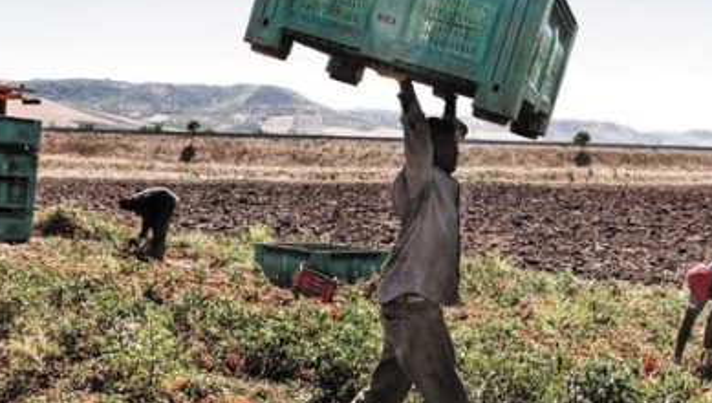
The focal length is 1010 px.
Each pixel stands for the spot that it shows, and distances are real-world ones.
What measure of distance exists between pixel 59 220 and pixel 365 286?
7408 mm

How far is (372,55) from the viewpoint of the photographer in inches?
227

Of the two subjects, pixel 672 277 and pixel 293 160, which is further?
pixel 293 160

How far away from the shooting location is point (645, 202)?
1402 inches

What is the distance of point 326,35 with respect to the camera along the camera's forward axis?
5894 millimetres

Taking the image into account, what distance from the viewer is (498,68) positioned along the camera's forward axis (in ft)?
18.5

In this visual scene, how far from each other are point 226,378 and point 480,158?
4736 cm

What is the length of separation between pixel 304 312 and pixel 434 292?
548cm

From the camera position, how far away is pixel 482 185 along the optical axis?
42.7 m

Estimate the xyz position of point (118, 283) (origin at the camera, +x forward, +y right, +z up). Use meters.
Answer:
(11.97, -2.80, -0.96)

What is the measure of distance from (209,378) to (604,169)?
4716 centimetres

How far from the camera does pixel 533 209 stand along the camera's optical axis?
32.2 m

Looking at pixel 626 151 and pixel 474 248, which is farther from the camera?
pixel 626 151

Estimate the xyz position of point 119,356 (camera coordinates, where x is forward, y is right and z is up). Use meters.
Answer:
(7.73, -1.79, -1.17)

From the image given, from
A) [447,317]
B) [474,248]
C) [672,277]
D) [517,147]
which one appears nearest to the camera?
[447,317]

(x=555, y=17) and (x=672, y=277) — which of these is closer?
(x=555, y=17)

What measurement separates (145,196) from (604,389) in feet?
34.9

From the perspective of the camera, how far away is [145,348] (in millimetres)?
7813

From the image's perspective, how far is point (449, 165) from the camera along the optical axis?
5.83 meters

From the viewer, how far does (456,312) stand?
1246 centimetres

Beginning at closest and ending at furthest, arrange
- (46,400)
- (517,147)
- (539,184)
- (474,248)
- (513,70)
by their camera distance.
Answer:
(513,70)
(46,400)
(474,248)
(539,184)
(517,147)

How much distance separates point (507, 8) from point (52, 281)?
711 centimetres

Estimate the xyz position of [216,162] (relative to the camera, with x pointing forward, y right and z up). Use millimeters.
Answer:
(51442, -7073, 2012)
